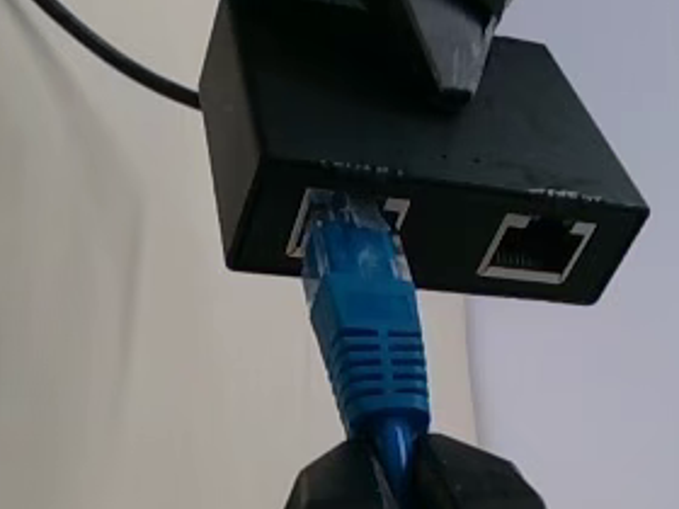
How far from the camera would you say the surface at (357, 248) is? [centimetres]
Roughly 12.0cm.

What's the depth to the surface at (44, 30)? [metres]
Roughly 0.321m.

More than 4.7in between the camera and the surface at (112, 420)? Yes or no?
Yes.

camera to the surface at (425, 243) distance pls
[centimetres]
Roughly 13.5cm.

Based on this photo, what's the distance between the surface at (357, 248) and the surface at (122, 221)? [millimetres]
Roughly 226mm.

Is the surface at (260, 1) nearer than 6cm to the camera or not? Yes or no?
No.

